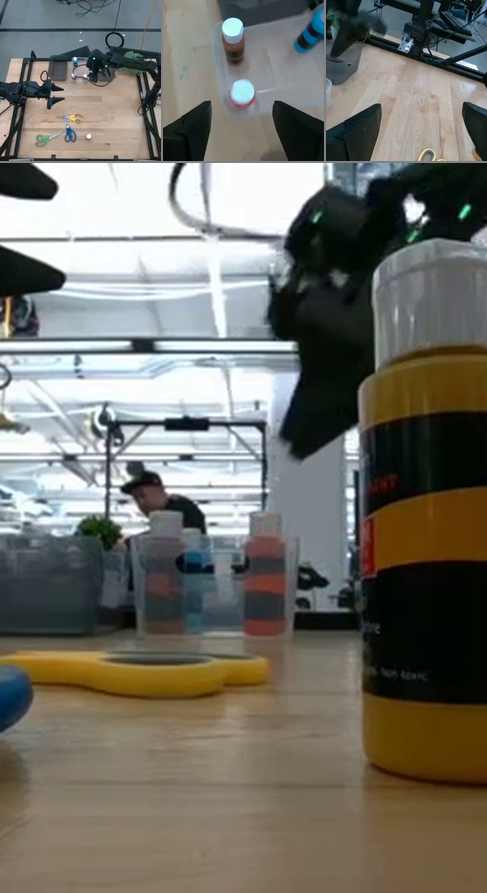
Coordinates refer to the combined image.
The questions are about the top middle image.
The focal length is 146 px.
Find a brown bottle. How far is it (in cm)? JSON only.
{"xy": [233, 34], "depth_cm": 16.8}
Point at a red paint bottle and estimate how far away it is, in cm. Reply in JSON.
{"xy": [241, 93], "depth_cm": 15.1}
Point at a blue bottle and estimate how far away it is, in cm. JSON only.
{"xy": [316, 26], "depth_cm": 19.8}
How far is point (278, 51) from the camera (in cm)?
26.8
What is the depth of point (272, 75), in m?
0.259
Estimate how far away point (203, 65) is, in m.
0.270
